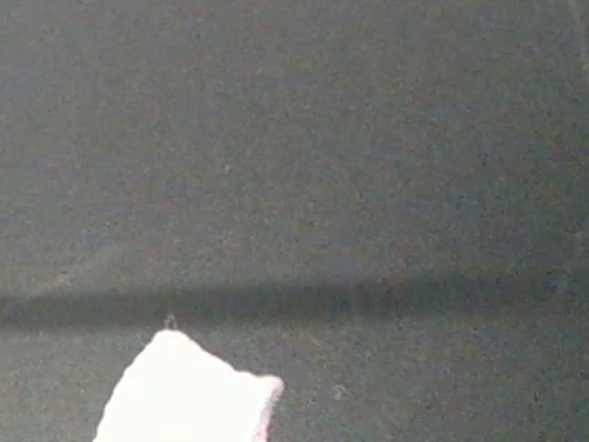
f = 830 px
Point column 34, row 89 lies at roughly 18.8 centimetres from the camera.
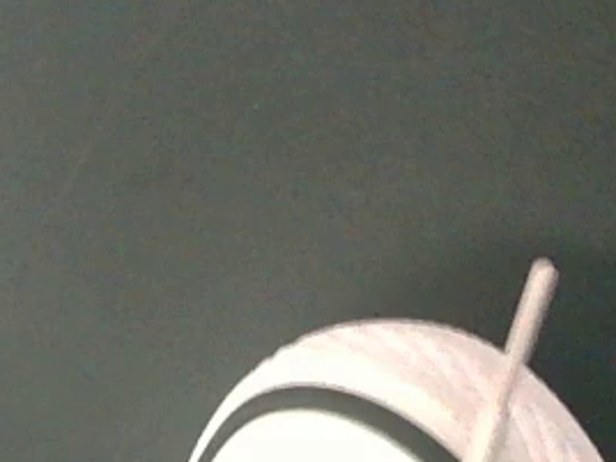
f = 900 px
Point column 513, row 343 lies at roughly 14.7 centimetres from the camera.
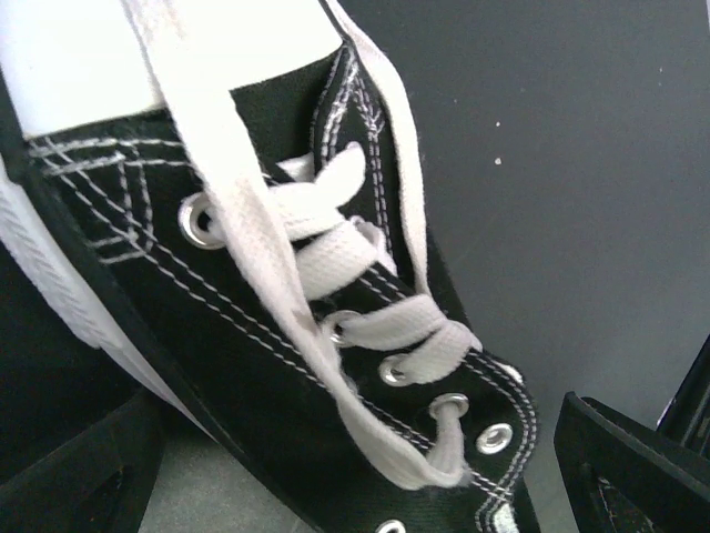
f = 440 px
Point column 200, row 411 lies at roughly 8.2 centimetres from the camera.
